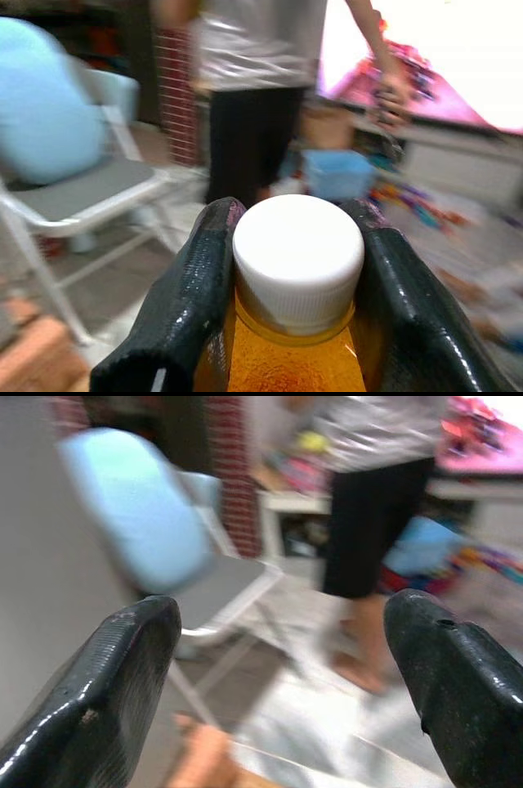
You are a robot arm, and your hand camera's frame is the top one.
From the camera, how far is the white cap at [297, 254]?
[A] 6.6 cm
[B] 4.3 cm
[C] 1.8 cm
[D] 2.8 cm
[A]
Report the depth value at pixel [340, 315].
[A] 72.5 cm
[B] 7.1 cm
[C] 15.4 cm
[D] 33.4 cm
[B]
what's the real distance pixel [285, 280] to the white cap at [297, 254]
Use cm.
0.7 cm.
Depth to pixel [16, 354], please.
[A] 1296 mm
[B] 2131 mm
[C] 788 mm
[C]
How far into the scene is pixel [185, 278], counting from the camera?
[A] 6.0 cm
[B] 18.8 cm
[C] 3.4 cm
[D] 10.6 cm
[A]
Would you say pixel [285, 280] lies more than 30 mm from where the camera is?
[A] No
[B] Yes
[B]
